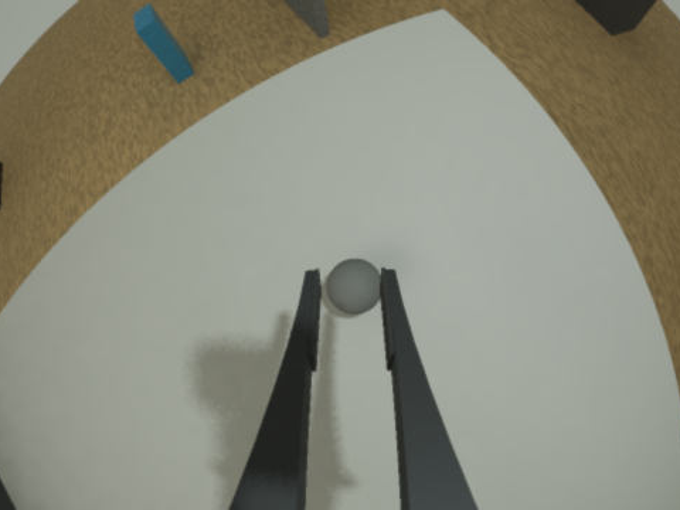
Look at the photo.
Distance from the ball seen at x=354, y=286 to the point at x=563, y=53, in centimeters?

~201.4 cm

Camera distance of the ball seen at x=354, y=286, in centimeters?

~20.3 cm

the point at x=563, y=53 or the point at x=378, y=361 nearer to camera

The point at x=378, y=361

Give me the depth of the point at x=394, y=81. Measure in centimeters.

~27.0 cm

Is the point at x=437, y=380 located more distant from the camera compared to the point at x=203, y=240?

Nope

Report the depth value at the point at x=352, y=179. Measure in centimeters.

~25.7 cm

